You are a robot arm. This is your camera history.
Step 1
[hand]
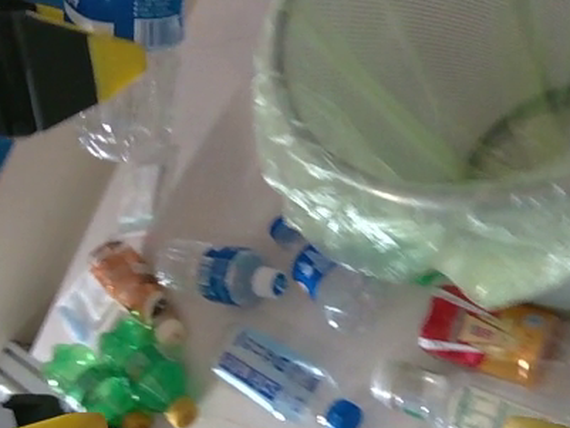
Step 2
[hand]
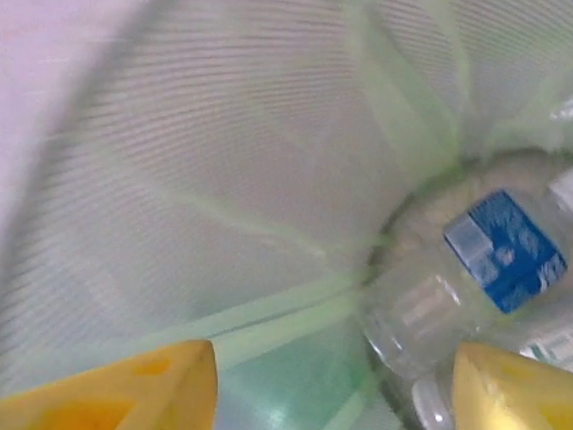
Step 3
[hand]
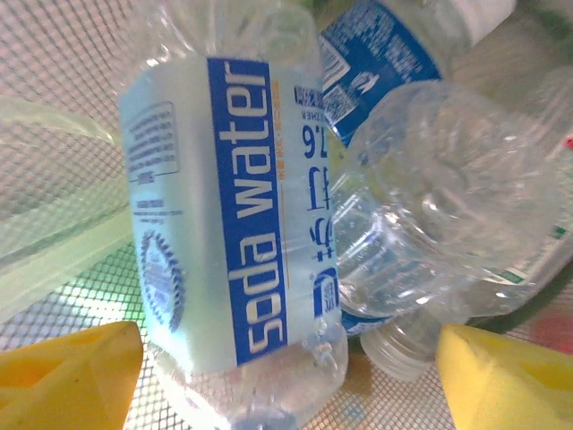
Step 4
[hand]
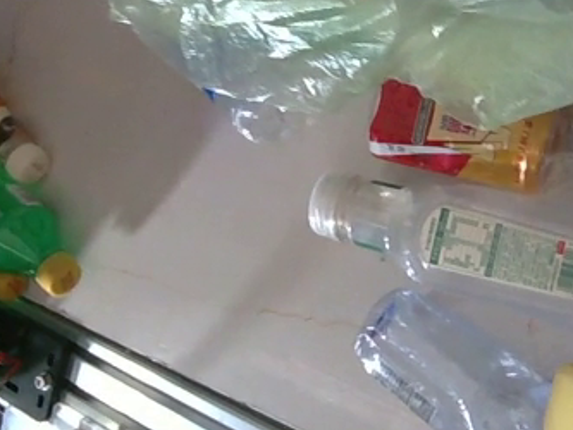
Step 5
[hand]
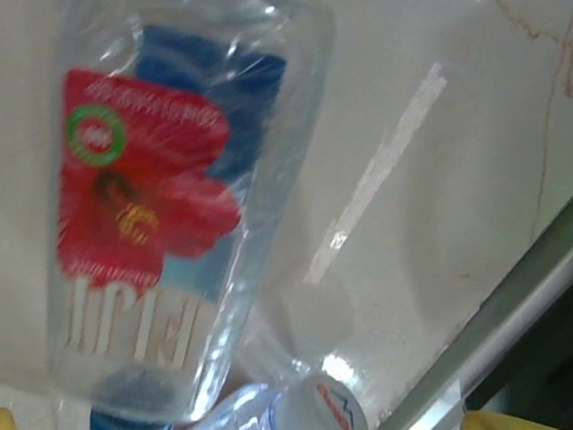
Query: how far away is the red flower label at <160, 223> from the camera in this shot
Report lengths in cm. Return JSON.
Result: {"estimate_cm": 11.4}
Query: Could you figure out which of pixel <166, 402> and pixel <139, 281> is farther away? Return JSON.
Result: {"estimate": "pixel <166, 402>"}
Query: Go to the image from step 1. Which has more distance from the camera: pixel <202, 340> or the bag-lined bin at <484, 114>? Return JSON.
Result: {"estimate": "pixel <202, 340>"}
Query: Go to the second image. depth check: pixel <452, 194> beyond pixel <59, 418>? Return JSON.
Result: {"estimate": true}
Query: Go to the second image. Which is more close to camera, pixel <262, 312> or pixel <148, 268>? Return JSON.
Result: {"estimate": "pixel <148, 268>"}
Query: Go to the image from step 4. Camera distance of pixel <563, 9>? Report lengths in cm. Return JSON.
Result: {"estimate_cm": 12.0}
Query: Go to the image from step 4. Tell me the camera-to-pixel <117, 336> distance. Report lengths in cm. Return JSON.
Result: {"estimate_cm": 52.1}
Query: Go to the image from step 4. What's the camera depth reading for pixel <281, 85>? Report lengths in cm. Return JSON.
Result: {"estimate_cm": 15.1}
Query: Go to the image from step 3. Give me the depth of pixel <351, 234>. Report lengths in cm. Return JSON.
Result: {"estimate_cm": 11.9}
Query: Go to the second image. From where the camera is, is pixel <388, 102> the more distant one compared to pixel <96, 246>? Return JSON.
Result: {"estimate": true}
